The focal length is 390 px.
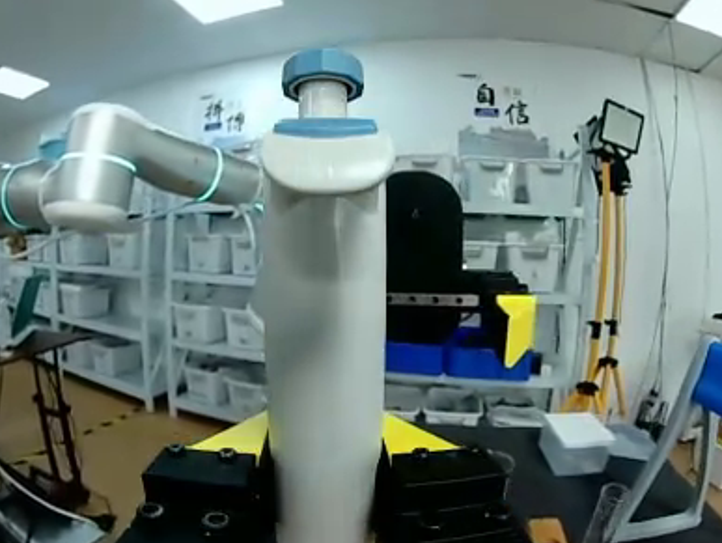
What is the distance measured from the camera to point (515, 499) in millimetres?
482

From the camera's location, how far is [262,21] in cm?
217.8

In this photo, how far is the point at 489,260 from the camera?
1.739 metres

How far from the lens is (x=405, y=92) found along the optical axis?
241.6cm

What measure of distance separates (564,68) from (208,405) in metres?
3.241

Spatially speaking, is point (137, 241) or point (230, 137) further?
point (230, 137)

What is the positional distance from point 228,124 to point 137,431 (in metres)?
2.249

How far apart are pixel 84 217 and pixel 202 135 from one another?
2.648m

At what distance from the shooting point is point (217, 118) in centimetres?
272.3

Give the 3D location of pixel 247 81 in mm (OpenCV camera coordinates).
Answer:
(-844, -1459, 2667)

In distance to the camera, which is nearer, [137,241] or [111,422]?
[111,422]

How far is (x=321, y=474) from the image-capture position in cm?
7.7

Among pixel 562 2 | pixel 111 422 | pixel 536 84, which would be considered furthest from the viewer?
pixel 536 84

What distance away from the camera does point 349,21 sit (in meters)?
2.216

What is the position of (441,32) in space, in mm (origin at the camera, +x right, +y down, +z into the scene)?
(575, -1609, 2281)

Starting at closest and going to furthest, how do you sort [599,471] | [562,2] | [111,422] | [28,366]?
[599,471] → [562,2] → [111,422] → [28,366]

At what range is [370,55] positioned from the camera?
2.463m

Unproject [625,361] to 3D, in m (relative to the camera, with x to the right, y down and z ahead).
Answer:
(1.759, 0.579, 2.119)

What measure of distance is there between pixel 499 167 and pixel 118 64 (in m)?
2.988

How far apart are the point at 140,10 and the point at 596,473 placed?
9.865 feet

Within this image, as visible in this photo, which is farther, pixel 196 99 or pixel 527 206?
pixel 196 99

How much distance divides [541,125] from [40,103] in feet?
15.204

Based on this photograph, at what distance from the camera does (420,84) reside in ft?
7.857
